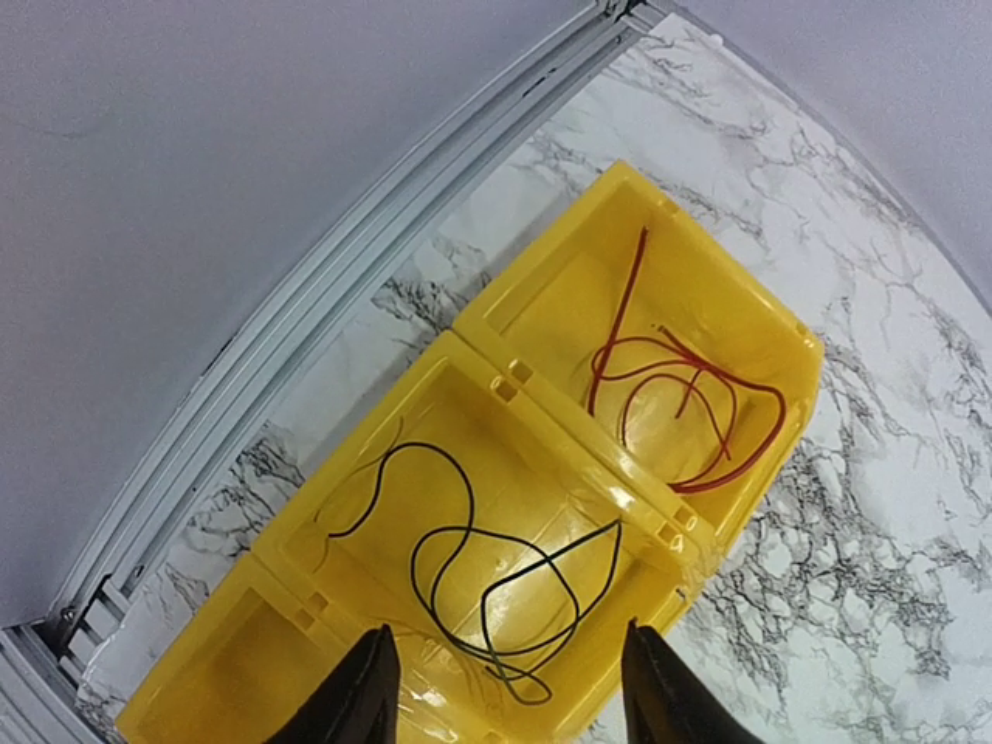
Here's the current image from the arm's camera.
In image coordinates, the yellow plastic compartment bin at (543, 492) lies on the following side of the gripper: right.
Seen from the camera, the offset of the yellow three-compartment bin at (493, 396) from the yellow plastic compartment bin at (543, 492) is 0.025 metres left, 0.053 metres up and 0.067 metres back.
